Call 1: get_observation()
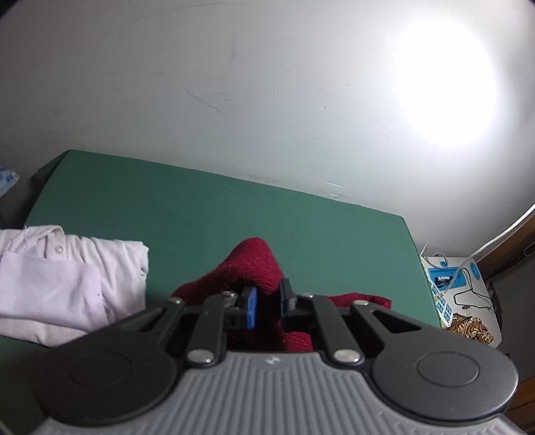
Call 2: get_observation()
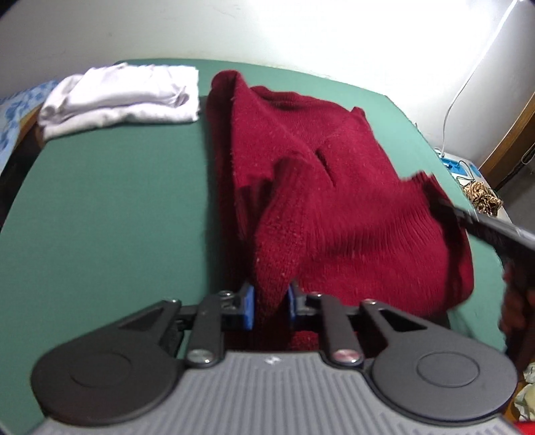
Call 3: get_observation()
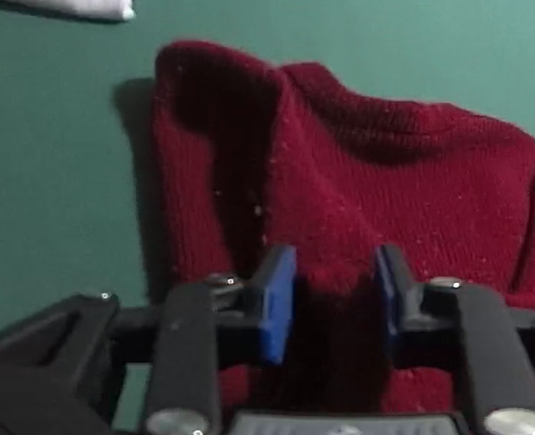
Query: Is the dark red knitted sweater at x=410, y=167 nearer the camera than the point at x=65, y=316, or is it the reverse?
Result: Looks like the point at x=65, y=316.
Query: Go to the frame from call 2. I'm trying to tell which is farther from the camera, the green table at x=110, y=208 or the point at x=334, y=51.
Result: The point at x=334, y=51 is further.
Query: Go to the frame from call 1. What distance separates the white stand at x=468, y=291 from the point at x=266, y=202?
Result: Best guess: 91.3 cm.
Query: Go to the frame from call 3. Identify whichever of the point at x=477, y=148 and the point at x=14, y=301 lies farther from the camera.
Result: The point at x=477, y=148 is deeper.
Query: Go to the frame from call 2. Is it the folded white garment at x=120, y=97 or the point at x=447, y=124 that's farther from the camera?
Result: The point at x=447, y=124, by depth.
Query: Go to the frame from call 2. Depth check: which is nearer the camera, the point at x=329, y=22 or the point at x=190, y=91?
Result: The point at x=190, y=91 is in front.
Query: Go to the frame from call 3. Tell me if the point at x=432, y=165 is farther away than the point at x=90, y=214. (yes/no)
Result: Yes.
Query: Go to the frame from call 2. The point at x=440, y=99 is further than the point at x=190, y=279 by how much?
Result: About 48.7 cm further away.
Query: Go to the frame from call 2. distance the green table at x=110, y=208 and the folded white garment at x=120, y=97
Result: They're about 18.6 cm apart.
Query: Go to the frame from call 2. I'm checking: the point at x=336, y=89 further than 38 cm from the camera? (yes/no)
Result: Yes.
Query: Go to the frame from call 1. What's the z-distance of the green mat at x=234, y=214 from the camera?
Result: 40.2 cm or so.
